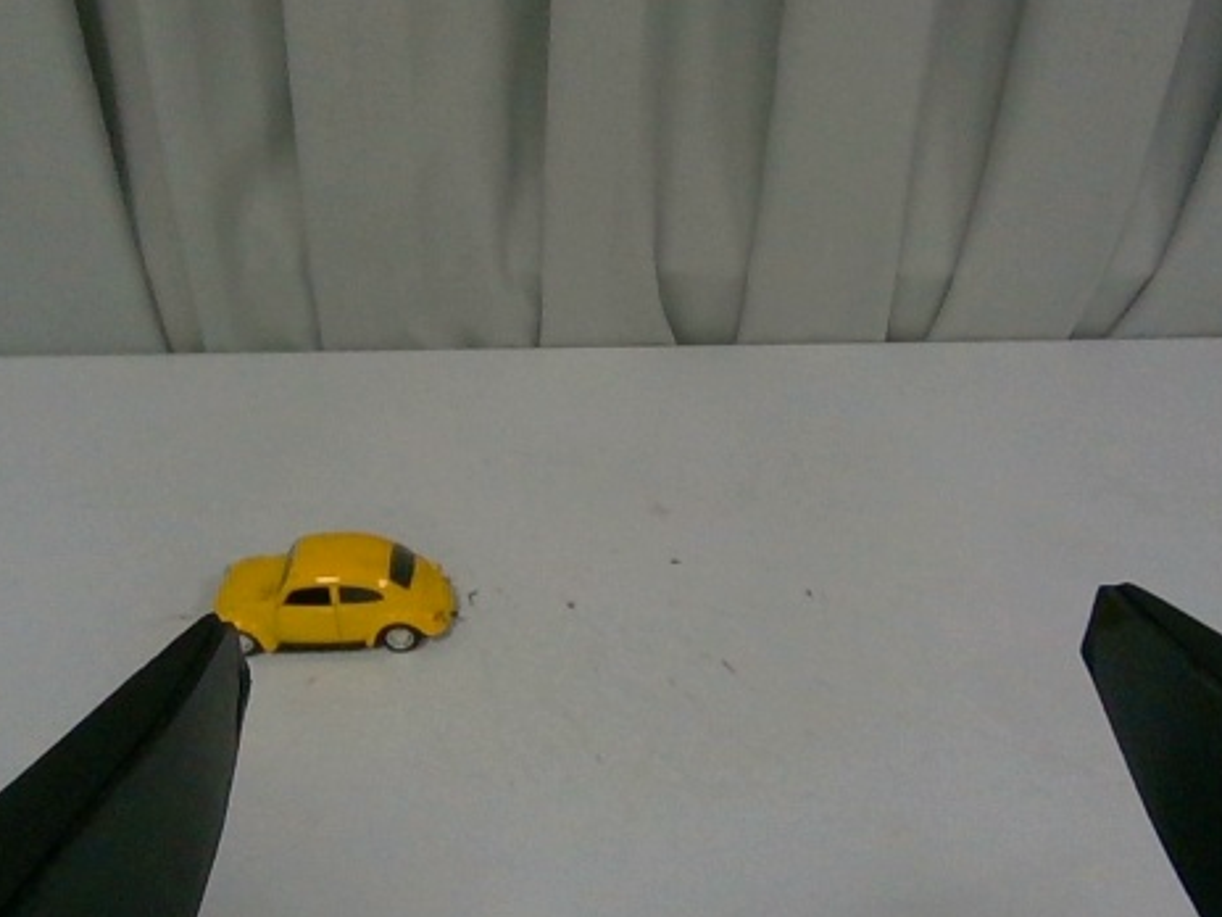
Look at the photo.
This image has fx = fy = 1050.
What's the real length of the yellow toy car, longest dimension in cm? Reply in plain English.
It comes to about 9.6 centimeters.
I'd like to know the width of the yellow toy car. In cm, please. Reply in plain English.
About 4.8 centimeters, judging by the image.
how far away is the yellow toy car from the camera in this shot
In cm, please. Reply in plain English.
It's 42.1 centimeters away.
